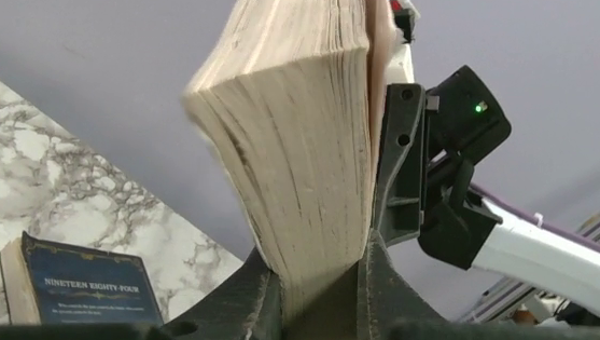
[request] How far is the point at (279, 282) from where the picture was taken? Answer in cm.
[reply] 10.9
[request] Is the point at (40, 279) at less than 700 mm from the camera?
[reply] Yes.
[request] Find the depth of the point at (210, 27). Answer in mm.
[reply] 647
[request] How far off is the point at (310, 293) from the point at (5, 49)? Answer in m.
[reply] 0.691
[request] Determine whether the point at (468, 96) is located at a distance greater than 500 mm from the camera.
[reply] No.
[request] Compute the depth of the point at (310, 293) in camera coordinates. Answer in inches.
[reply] 4.4
